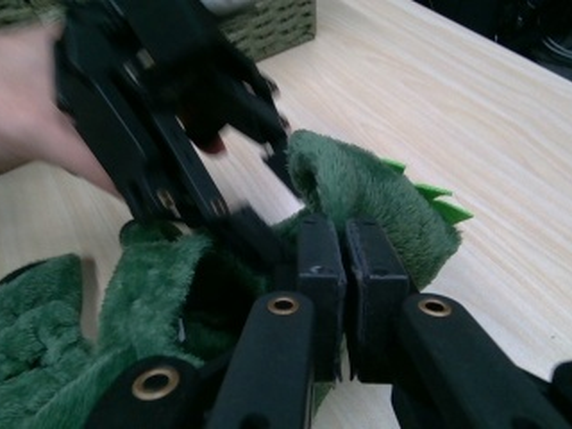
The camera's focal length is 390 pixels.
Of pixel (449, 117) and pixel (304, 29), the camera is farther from pixel (304, 29).
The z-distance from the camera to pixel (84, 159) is 17 cm.
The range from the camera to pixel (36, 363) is 21 cm.
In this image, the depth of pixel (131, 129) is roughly 14 cm.
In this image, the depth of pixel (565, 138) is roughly 30 cm.
